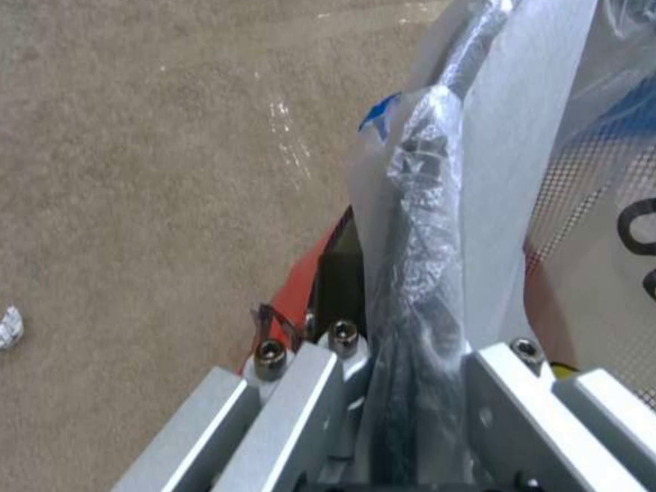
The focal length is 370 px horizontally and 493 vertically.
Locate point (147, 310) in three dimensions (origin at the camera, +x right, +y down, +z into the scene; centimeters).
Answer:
(-20.5, 5.6, 42.4)

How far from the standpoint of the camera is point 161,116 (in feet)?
1.66

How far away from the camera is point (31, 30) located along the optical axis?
1.586 ft

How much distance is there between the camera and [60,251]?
0.41 meters

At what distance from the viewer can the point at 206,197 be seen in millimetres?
489

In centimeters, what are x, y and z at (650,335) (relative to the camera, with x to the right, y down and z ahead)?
(16.4, 3.4, 18.0)

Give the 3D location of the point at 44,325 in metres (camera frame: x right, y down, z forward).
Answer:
(-0.295, 0.062, 0.387)

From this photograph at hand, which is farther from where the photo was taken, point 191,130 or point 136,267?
point 191,130

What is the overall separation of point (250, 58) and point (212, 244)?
25.2cm

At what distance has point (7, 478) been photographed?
1.122 ft

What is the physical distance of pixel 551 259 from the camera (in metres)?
0.21

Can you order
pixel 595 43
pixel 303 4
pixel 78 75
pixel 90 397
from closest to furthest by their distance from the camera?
1. pixel 595 43
2. pixel 90 397
3. pixel 78 75
4. pixel 303 4

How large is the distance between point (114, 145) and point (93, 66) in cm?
9.8

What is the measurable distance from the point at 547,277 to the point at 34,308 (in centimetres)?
47.1

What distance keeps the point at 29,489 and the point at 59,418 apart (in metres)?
0.05

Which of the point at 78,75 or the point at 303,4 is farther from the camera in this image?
the point at 303,4

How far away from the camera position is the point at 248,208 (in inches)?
19.86

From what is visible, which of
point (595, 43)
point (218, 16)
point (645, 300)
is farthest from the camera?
point (218, 16)

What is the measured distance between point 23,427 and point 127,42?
386 millimetres

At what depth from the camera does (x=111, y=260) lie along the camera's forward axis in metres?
0.43

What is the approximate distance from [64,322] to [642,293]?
1.607 feet

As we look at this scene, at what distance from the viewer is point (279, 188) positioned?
1.739 ft

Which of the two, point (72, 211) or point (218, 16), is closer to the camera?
point (72, 211)
